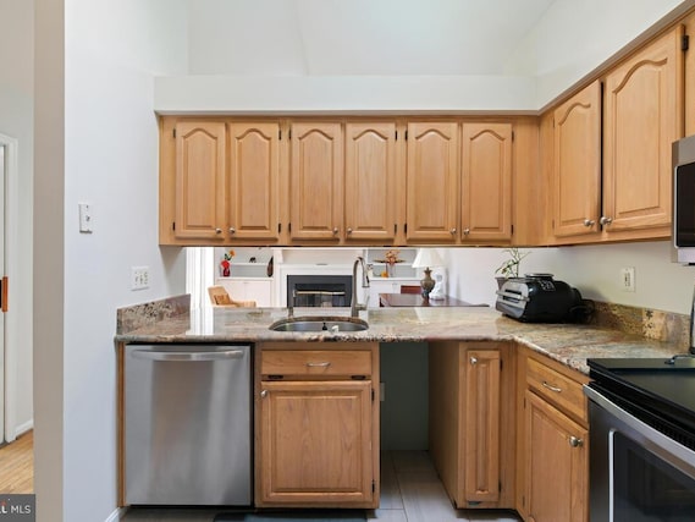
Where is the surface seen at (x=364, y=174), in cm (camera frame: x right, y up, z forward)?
(10, 52, 233)

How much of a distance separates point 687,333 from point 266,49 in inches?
138

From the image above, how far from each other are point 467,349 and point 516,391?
0.29 m

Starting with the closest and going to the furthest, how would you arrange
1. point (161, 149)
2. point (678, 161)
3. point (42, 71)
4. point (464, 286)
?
point (678, 161) → point (42, 71) → point (161, 149) → point (464, 286)

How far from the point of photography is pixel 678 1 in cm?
130

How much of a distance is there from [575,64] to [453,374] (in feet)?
5.37

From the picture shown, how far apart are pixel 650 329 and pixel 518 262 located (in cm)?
124

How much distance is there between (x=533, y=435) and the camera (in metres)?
1.68

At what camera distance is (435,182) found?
233cm

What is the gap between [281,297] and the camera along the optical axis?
684 cm

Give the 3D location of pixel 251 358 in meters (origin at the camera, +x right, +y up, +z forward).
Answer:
(-0.46, -0.46, 1.82)

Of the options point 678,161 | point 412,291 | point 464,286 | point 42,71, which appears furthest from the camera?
point 412,291

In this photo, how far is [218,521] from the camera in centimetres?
182

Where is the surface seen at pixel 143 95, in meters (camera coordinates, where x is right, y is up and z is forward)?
(-1.11, 0.90, 2.09)

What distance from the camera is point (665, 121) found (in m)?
1.39

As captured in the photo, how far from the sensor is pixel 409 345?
2553 mm

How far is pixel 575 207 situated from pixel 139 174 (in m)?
2.26

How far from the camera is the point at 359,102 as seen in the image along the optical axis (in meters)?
2.24

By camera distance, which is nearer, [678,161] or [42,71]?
[678,161]

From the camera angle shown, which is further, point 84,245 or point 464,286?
point 464,286

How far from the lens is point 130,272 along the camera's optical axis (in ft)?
6.41

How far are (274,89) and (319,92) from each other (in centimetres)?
26
